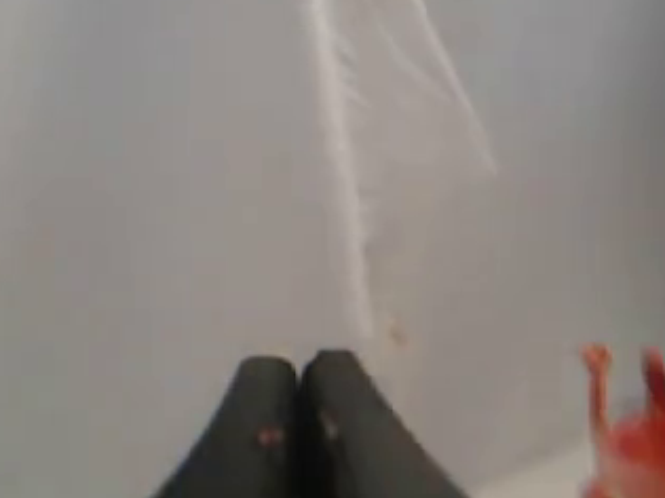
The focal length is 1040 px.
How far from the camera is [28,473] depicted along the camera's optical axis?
57.8 cm

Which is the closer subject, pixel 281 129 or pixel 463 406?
pixel 281 129

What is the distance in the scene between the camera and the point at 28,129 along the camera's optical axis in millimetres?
547

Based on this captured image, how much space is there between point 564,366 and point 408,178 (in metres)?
0.22

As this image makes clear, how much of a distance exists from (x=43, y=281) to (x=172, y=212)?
85 millimetres

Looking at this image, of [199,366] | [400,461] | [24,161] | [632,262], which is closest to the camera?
[400,461]

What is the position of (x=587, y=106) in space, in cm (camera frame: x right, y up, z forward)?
(19.6, 11.0, 80.6)

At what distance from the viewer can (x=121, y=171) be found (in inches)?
22.92

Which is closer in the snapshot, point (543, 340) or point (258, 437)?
point (258, 437)

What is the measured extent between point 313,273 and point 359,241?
41 millimetres

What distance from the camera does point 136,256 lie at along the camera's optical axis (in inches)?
23.48

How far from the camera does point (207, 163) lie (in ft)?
2.01

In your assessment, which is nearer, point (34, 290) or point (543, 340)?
point (34, 290)

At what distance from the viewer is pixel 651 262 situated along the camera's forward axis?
0.86m

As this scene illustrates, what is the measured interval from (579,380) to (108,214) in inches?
16.91

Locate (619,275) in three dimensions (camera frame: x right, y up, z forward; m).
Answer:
(0.229, -0.020, 0.846)

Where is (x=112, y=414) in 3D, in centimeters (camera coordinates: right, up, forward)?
(-12.7, -9.6, 60.4)

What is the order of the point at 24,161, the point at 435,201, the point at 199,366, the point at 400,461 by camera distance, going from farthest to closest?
the point at 435,201, the point at 199,366, the point at 24,161, the point at 400,461

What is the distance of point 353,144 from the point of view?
0.68 m

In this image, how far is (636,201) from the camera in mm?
845

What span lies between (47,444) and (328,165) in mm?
239

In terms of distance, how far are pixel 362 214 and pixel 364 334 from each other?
3.18 inches

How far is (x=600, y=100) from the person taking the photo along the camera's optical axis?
2.666 feet
